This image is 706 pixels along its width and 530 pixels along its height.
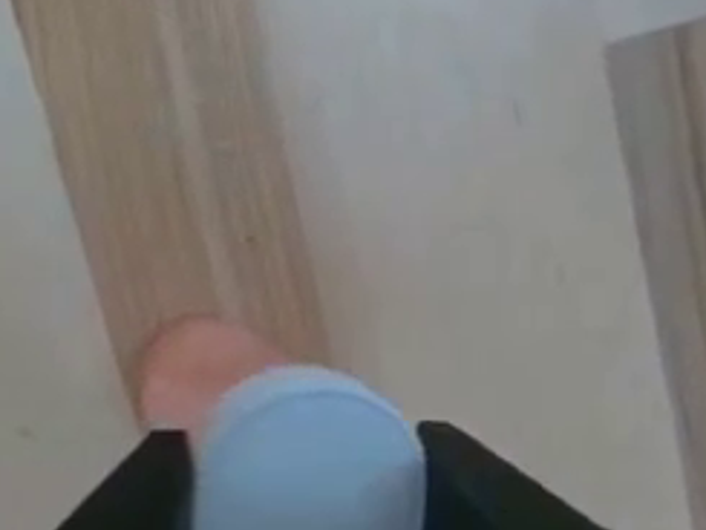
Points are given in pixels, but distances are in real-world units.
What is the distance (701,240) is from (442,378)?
0.05 m

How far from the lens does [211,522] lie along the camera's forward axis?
89 mm

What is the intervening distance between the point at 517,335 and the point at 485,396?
12mm

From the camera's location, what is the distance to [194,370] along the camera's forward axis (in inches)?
5.85

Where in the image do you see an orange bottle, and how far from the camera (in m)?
(292, 482), 0.090 m

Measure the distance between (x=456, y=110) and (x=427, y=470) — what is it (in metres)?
0.08

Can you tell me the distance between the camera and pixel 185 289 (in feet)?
0.50

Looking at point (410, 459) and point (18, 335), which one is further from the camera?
point (18, 335)

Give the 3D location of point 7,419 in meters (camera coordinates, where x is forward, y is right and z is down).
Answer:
(0.148, -0.058, 0.026)

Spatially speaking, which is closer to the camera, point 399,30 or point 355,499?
point 355,499

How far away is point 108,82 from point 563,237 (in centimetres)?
8.0

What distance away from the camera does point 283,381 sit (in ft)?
0.31

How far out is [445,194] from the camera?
161mm

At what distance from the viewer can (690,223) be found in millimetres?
171

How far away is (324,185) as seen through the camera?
0.16 metres

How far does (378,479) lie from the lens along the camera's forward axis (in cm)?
9.2

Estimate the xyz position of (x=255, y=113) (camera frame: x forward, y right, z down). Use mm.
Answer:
(152, -16, -24)

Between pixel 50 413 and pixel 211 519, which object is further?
pixel 50 413
